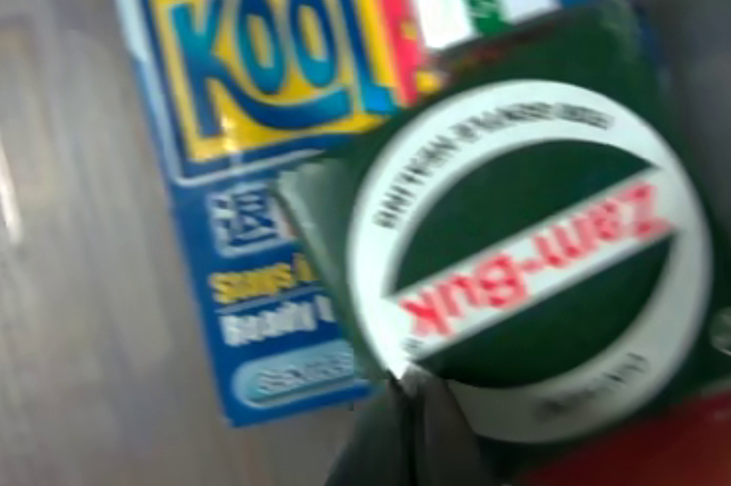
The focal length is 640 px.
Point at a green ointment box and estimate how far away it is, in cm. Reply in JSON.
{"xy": [524, 259], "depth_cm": 9.9}
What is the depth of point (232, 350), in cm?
12.2
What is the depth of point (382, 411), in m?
0.082
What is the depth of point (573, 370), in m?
0.100
